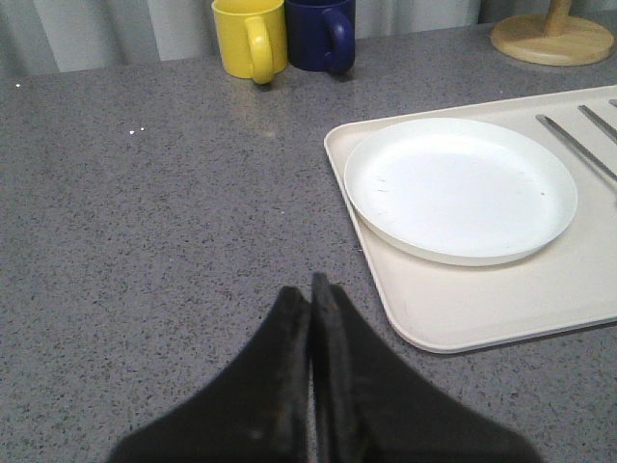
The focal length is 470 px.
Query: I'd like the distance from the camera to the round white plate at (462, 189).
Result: approximately 40.8 cm
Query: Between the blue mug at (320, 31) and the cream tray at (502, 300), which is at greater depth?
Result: the blue mug
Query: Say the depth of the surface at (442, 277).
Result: approximately 33.9 cm
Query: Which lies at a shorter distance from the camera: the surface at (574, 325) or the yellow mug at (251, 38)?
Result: the surface at (574, 325)
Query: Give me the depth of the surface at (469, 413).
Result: approximately 6.7 cm
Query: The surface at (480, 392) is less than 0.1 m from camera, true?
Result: no
